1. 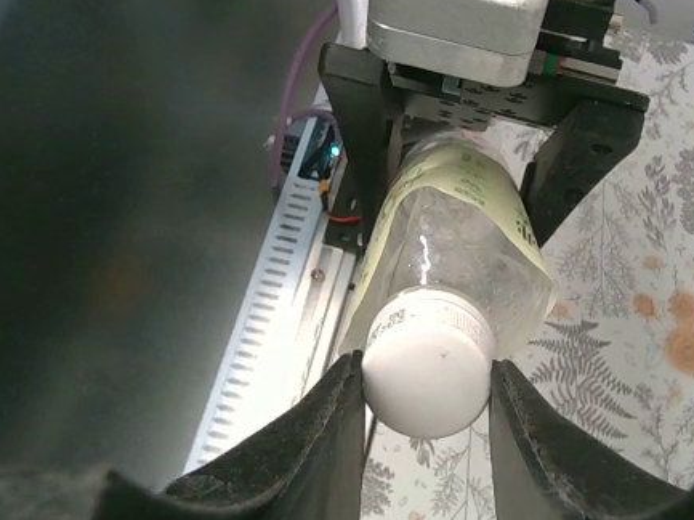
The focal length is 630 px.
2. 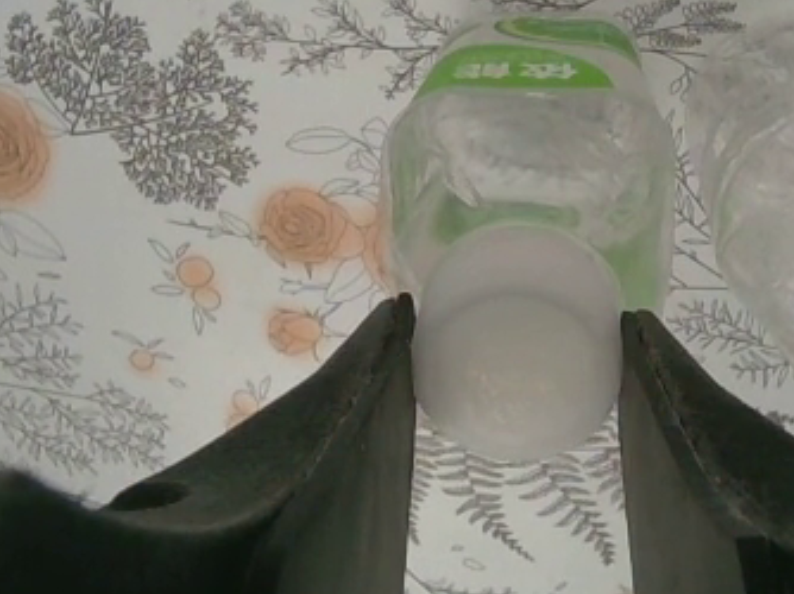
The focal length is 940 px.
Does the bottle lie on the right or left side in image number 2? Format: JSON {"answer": "right"}
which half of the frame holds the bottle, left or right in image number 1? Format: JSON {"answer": "right"}
